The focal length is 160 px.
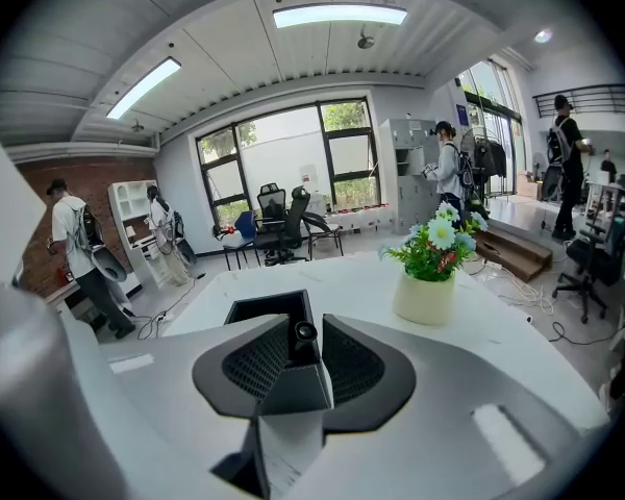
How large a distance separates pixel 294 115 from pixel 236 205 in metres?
2.146

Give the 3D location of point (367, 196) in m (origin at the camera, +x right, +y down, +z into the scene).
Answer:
(1.105, -1.065, 2.960)

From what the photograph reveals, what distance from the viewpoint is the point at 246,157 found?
2.632m

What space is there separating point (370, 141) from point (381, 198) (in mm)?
1138

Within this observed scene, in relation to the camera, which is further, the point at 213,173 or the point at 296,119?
the point at 213,173

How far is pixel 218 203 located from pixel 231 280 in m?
3.285

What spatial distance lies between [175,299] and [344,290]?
2354 millimetres

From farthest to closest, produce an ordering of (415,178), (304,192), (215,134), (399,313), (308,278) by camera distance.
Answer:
(215,134) → (415,178) → (304,192) → (308,278) → (399,313)

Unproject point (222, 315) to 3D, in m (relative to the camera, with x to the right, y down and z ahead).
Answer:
(-0.201, 0.150, 0.312)

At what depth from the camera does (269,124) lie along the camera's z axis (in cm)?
239.5

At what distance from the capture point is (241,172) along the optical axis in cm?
271.7

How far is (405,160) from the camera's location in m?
2.128

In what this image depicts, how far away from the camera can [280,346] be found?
8.0 cm

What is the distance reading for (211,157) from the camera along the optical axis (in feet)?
8.555

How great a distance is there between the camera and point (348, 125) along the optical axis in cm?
243.6

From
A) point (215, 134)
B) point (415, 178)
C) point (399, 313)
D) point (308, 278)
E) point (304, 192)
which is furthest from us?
point (215, 134)

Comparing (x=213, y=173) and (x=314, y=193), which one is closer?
(x=314, y=193)

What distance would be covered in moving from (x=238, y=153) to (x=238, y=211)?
3.937 ft

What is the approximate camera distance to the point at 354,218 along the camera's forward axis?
8.632ft

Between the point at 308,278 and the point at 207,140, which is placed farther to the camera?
the point at 207,140

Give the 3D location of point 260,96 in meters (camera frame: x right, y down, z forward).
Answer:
(-0.855, -2.598, 1.886)

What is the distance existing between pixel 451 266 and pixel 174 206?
4.205 meters

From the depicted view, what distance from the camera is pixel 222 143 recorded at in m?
2.495
